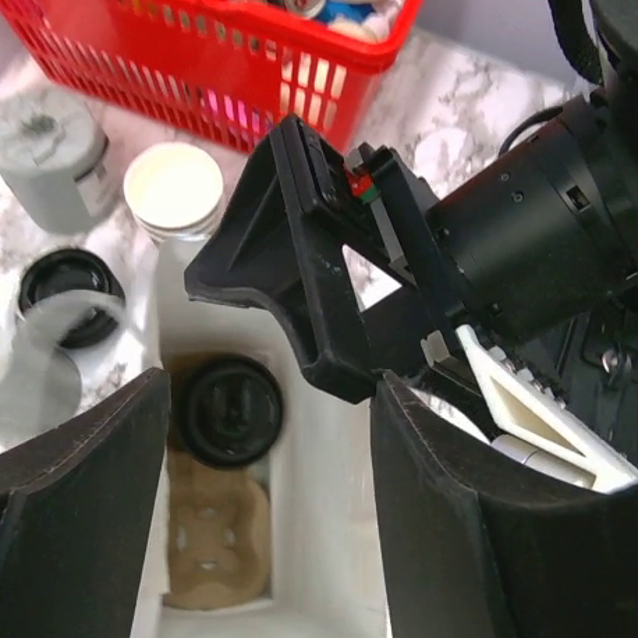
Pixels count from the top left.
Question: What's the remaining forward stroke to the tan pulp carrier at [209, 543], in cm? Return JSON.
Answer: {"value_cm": 6.6}

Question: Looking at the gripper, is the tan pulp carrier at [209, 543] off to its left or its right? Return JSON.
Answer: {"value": "left"}

